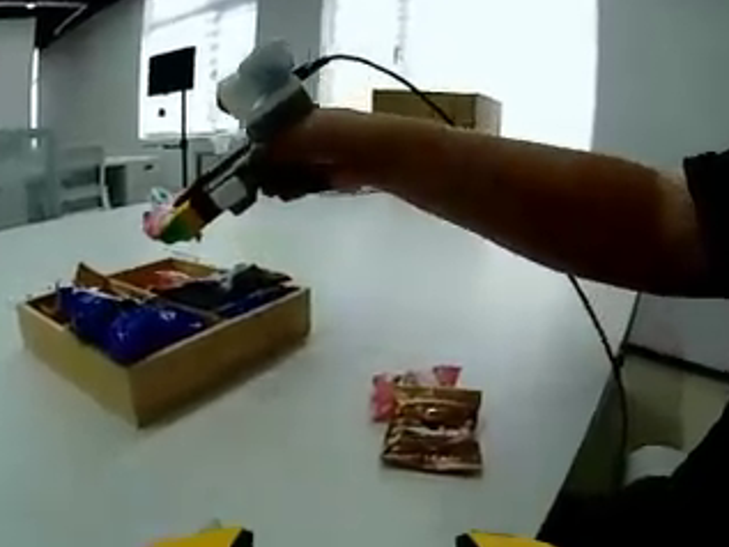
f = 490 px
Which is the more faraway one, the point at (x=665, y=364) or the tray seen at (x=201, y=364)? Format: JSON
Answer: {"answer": "point at (x=665, y=364)"}
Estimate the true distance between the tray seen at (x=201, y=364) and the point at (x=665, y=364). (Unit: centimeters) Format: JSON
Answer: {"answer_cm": 250.7}
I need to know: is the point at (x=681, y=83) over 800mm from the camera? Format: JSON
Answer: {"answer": true}
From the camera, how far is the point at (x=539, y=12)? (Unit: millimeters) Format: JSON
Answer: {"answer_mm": 2147}
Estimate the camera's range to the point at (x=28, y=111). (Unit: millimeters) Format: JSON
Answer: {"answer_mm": 4292}
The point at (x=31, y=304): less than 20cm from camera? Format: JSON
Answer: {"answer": false}
